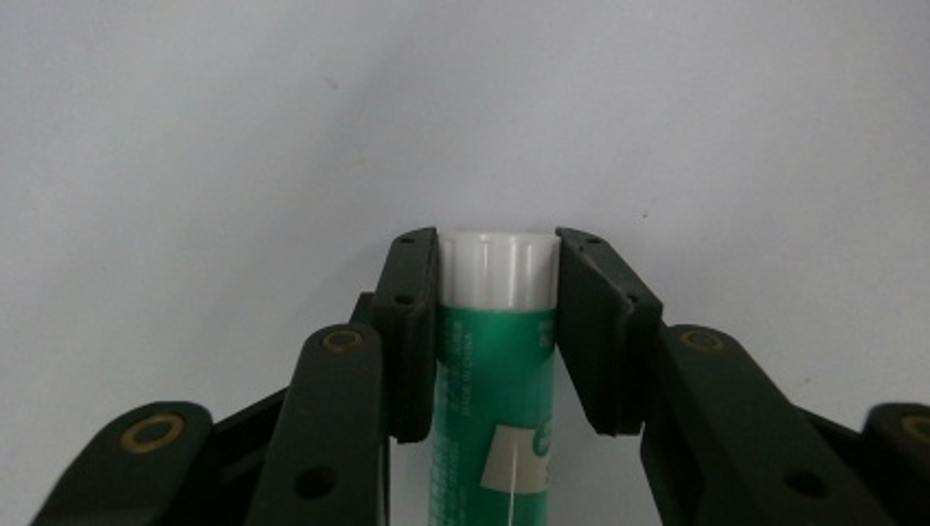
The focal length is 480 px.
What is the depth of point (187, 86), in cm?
11.3
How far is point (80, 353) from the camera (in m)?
0.12
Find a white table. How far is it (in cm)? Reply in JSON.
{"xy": [220, 132], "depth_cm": 11.3}
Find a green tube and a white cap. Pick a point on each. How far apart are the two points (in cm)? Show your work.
Green tube: pixel (494, 384), depth ≈ 8.2 cm
White cap: pixel (496, 268), depth ≈ 8.2 cm
Offset in the image plane ≈ 2.0 cm
Depth offset = 8.2 − 8.2 = 0.0 cm
Distance = √(offset in the image plane² + depth offset²) = √(2.0² + 0.0²) = 2.0 cm
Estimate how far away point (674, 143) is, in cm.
10.9
